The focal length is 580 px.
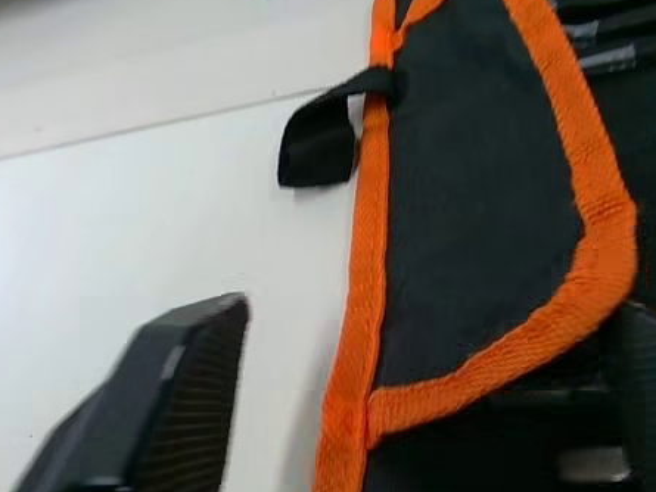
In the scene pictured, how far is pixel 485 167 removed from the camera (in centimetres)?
13.7

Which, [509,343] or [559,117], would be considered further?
[559,117]

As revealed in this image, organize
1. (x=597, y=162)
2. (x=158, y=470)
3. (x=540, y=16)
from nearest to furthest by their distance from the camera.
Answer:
1. (x=158, y=470)
2. (x=597, y=162)
3. (x=540, y=16)

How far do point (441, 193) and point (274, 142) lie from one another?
70mm

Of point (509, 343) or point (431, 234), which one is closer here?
point (509, 343)

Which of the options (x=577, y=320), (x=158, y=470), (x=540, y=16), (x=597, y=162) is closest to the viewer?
(x=158, y=470)

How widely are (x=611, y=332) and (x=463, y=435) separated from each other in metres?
0.031

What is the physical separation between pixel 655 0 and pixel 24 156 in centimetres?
24.2

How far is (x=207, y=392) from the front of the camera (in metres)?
0.080

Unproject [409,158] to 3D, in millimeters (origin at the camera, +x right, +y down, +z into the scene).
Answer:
(22, -23, 154)

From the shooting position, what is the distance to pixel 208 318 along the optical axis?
83mm

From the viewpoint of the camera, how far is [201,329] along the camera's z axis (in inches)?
3.07

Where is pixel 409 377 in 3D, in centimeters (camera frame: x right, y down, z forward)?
(1.6, 2.6, 11.2)

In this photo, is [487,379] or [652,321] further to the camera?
[487,379]

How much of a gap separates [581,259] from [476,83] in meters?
0.072

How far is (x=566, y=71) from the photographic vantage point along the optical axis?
0.137 metres

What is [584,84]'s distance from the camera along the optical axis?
0.429 ft

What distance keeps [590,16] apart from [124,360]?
15.9 centimetres

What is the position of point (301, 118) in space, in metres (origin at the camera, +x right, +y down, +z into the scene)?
(-0.008, -0.038, 0.174)

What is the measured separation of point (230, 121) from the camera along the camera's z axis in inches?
8.21

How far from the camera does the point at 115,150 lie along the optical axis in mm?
227

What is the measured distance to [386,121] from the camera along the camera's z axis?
168 mm
